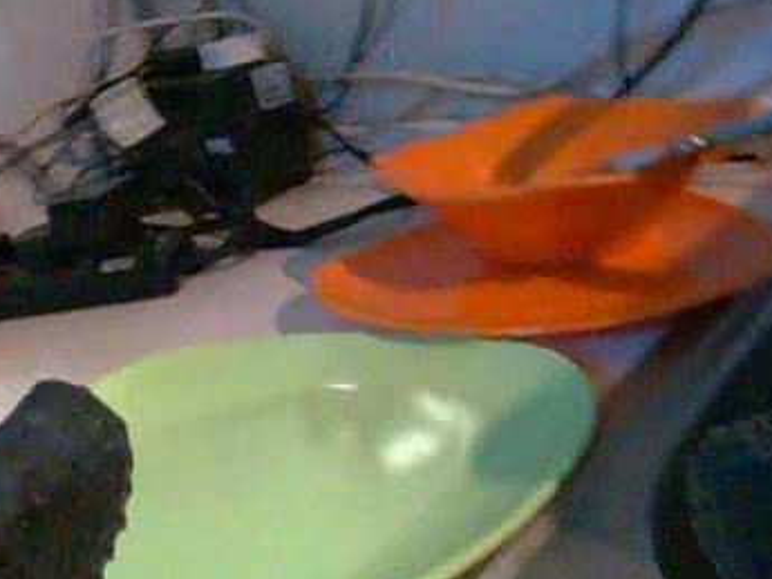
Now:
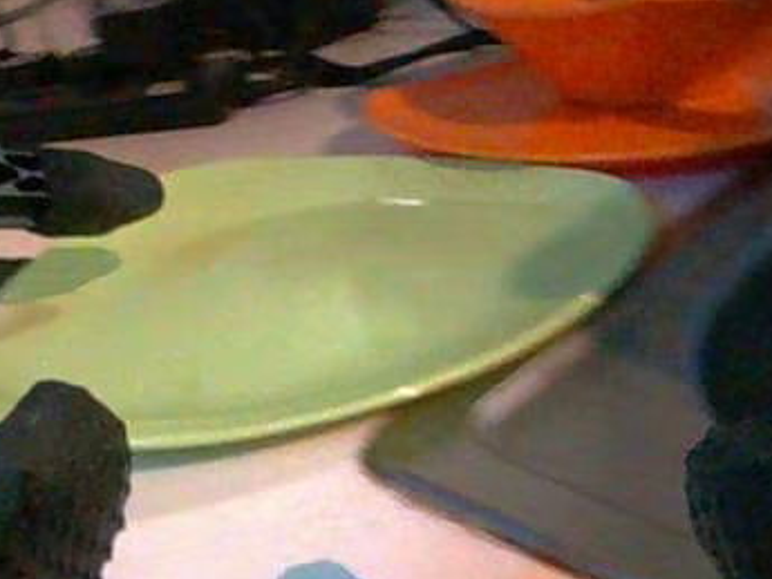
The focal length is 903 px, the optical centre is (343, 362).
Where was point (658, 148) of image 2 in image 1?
[592, 319]
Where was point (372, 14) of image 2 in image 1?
[306, 170]
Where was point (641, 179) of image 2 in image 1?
[578, 346]
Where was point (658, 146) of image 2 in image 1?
[592, 316]
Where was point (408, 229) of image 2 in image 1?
[370, 412]
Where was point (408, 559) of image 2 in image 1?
out of view
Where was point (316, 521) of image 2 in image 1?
out of view
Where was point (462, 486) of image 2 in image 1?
out of view
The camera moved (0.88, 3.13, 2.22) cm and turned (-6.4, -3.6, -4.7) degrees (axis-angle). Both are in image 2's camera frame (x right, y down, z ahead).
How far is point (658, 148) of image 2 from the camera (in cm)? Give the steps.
Same point in image 1: (592, 319)
Lens distortion: small
Corrected for the turn = (592, 319) rotated by (6.4, 3.6, 4.7) degrees = (664, 239)
Parallax in y = 239 - 148 = 91 px
Pixels from centre = 239 - 362 = -123 px
Depth = (focal length × move down - pixels from centre × move ahead) / parallax = (903 × 3.13 - (-123) × 2.22) / 91 = (2826.39 - (-273.06)) / 91 = 3099.45 / 91 = 34.1 cm
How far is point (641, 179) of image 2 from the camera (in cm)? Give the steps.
Same point in image 1: (578, 346)
Lens distortion: small
Corrected for the turn = (578, 346) rotated by (6.4, 3.6, 4.7) degrees = (646, 266)
Parallax in y = 266 - 179 = 87 px
Pixels from centre = 266 - 362 = -96 px
Depth = (focal length × move down - pixels from centre × move ahead) / parallax = (903 × 3.13 - (-96) × 2.22) / 87 = (2826.39 - (-213.12)) / 87 = 3039.51 / 87 = 34.9 cm
